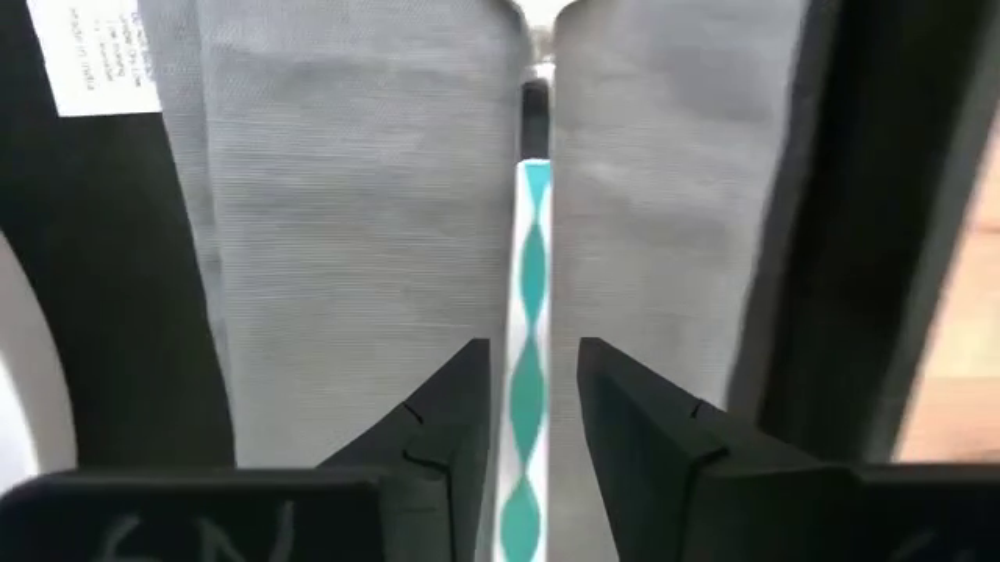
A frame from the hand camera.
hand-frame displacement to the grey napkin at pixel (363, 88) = Left: 38 mm, up: 57 mm, forward: 14 mm.
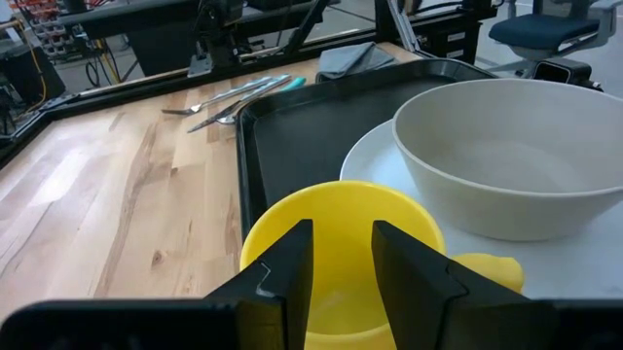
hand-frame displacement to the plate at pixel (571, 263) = Right: 162 mm, down: 70 mm, forward: 81 mm.
